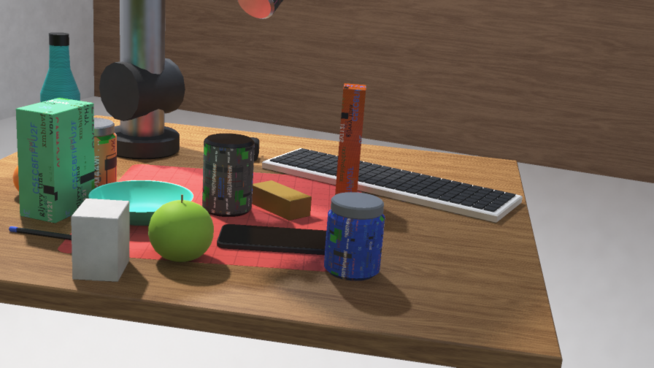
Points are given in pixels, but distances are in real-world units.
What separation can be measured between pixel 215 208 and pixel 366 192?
0.930ft

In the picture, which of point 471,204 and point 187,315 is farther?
point 471,204

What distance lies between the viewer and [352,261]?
100.8 centimetres

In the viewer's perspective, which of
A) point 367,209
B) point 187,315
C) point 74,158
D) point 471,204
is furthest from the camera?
point 471,204

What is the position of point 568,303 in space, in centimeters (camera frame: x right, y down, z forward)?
(78.7, 38.9, 269.9)

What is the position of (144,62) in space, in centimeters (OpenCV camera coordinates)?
(-32.0, -21.2, 144.7)

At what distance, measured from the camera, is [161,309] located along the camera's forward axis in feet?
3.05

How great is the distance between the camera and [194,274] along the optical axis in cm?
100.8

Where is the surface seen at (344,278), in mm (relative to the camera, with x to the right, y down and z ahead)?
(21, 116, 1020)

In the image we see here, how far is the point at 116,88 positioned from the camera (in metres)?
1.46

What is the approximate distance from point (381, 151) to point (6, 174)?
2.298 feet

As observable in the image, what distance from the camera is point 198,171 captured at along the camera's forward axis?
56.00 inches

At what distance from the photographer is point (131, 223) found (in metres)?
1.14

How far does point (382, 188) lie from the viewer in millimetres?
1362

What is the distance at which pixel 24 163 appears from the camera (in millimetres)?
1130

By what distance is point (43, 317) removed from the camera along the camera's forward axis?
2.35 m

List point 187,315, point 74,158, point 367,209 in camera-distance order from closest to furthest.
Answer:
point 187,315 → point 367,209 → point 74,158

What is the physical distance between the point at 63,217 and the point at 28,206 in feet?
0.16

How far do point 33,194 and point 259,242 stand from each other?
12.69 inches

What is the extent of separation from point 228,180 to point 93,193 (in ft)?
0.63

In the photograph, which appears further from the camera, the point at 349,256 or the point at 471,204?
the point at 471,204

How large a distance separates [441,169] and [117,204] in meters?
0.73
